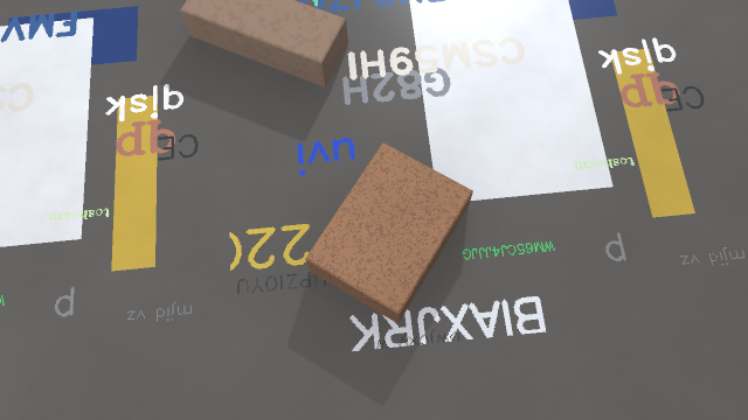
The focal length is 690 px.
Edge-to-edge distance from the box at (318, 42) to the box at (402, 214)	2.1 inches
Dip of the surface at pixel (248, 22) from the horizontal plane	0°
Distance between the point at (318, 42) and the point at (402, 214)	4.0 inches
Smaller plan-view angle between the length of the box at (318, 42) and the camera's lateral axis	24°
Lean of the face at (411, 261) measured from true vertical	90°
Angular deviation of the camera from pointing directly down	21°
